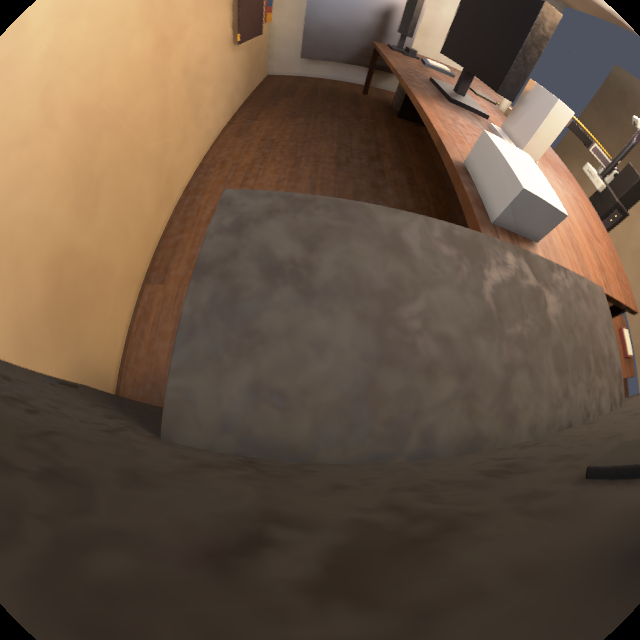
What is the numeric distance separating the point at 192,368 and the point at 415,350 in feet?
0.735

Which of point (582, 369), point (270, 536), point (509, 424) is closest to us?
point (270, 536)

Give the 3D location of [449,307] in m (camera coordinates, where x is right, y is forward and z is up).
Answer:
(0.154, 0.280, 0.015)

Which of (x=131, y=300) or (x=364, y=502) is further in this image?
(x=131, y=300)

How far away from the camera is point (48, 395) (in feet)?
0.610

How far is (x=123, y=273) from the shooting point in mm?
940

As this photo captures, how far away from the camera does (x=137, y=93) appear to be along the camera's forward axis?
1.983 ft

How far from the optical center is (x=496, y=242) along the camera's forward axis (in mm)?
338

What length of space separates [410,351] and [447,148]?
764 millimetres

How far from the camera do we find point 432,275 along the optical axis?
293 mm

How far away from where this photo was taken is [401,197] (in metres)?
1.546

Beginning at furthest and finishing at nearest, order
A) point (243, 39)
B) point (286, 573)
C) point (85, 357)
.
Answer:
point (243, 39), point (85, 357), point (286, 573)

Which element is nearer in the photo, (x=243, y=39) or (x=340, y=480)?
(x=340, y=480)

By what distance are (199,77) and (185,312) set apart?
6.048 ft

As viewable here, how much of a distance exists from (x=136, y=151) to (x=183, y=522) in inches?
53.74

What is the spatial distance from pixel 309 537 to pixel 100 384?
1.220m

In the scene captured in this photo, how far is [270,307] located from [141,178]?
4.046 ft

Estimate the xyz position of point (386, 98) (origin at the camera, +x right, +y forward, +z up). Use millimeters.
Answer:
(829, 2301, 2760)

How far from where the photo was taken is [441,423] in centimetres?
23.1

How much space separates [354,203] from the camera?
0.319 m

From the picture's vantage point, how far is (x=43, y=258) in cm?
45.5

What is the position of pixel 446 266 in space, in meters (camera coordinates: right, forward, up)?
(0.164, 0.301, 0.069)

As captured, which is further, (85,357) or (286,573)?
(85,357)
